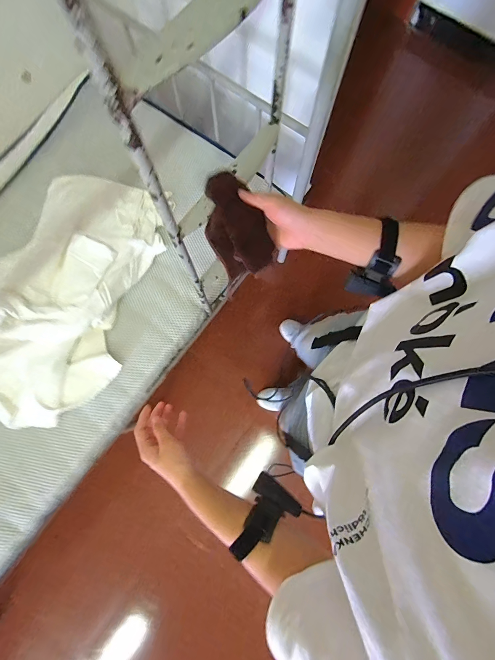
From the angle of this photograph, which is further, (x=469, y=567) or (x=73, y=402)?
(x=73, y=402)

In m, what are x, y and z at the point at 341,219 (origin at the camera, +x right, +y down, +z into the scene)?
(0.123, -0.143, 0.396)

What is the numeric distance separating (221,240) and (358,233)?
0.186 m

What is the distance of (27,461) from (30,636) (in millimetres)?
908

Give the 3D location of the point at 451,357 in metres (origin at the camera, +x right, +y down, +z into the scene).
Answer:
(0.157, 0.022, 0.234)

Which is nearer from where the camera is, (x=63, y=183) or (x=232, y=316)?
(x=63, y=183)

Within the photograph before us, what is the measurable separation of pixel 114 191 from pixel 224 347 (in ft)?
2.530

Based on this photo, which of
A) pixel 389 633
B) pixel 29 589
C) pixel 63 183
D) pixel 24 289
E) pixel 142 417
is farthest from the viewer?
pixel 29 589

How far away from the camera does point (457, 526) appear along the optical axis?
0.175m

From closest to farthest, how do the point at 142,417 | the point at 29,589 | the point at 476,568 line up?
1. the point at 476,568
2. the point at 142,417
3. the point at 29,589

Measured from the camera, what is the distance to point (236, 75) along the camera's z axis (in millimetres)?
1053

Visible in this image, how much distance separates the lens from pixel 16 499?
833mm

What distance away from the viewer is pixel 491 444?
0.574ft

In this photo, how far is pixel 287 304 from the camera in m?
1.396

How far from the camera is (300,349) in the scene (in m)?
0.926

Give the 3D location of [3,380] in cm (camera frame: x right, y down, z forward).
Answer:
(-68.0, 14.0, 84.7)

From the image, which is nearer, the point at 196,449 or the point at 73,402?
the point at 73,402

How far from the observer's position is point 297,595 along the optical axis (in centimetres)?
29.3

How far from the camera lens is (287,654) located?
269mm

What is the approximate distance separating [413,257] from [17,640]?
6.160 ft

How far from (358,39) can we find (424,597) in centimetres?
142.3

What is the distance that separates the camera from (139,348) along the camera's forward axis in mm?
917

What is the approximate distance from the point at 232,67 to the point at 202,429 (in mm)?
1390
